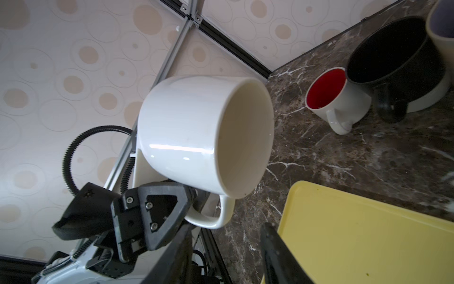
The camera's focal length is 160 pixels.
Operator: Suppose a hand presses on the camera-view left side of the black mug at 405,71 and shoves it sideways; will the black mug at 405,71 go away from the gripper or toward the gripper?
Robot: Away from the gripper
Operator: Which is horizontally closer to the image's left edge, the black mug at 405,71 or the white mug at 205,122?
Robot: The white mug
